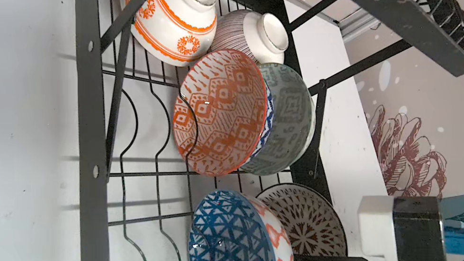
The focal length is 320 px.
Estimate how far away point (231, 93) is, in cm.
34.7
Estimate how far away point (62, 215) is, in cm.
25.6
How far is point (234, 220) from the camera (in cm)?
28.7
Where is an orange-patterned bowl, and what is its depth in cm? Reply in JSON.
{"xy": [222, 103], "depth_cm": 35.3}
